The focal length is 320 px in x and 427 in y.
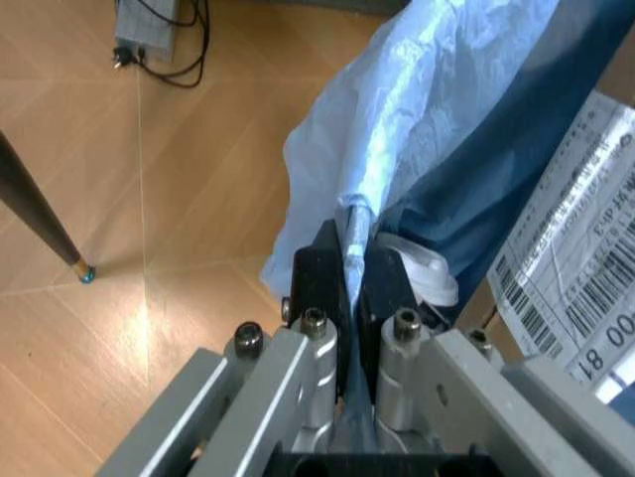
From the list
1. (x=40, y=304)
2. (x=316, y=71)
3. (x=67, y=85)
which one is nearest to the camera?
(x=40, y=304)

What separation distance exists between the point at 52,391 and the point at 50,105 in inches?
19.95

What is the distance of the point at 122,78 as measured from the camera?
838mm

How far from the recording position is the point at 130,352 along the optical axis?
2.376ft

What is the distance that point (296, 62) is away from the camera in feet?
3.194

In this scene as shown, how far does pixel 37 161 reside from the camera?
29.57 inches

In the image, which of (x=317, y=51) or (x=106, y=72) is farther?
(x=317, y=51)

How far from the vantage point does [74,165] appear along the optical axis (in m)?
0.770

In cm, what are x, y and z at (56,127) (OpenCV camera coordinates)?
(-63.3, -21.0, 77.5)

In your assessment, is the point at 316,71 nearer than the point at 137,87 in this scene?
No

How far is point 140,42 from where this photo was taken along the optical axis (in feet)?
2.702

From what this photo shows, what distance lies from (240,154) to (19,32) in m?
0.581

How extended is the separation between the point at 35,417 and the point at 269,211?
0.601m

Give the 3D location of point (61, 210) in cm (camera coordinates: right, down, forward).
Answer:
(-59.6, -5.7, 74.4)

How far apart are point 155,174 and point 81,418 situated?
1.445ft

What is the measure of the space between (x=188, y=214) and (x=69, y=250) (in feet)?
0.850

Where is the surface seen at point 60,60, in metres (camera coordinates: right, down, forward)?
(-0.650, -0.348, 0.808)

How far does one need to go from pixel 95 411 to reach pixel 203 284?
0.975 ft

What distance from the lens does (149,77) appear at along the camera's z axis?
33.64 inches

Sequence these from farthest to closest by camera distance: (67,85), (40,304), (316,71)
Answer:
(316,71) > (67,85) > (40,304)

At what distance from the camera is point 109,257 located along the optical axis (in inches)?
29.61

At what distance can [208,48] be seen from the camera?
91.3 centimetres

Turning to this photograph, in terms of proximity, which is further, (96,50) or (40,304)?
(96,50)
